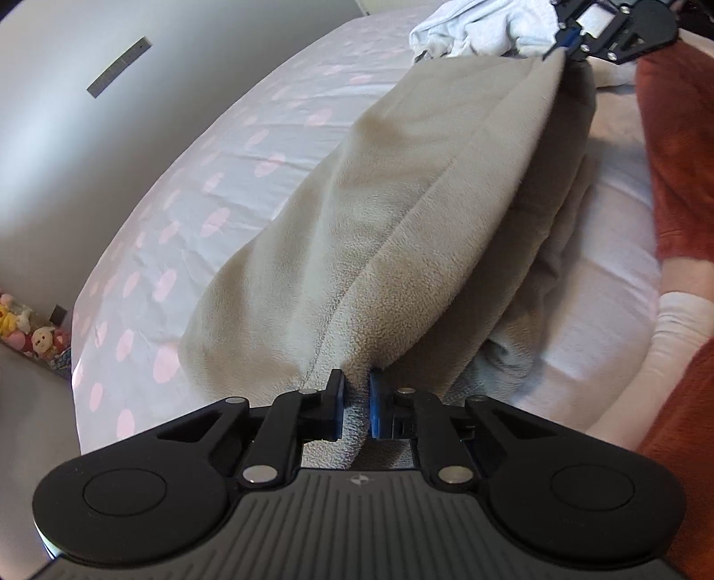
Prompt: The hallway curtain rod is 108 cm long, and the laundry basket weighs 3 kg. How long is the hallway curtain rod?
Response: 108 cm

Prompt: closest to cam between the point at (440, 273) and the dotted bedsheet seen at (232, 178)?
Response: point at (440, 273)

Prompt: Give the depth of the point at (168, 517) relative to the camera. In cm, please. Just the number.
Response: 4.3

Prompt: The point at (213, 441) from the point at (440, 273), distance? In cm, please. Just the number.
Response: 12.4

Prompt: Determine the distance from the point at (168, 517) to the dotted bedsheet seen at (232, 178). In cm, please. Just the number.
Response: 67.4

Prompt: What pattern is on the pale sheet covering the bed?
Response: Pale pink spots

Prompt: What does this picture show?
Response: A black gripper holds part of a beige-grey cloth on a bed with a pale sheet, while another gripper at the top right holds the cloth's other end and someone in rust-coloured clothing is at the right.

